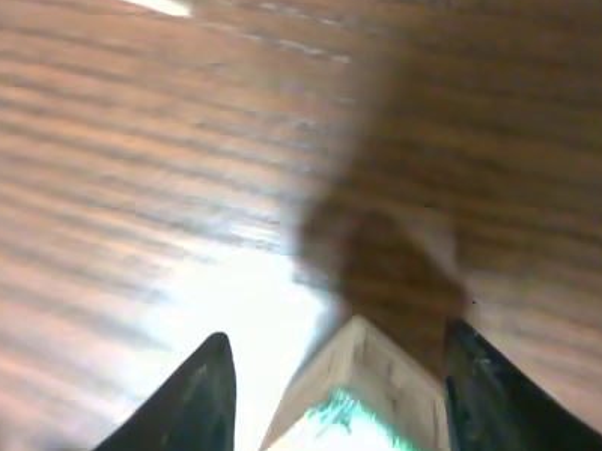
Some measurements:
Can you tell me the distance from the gripper's fingers to the block near (355, 399)? -> 1 cm
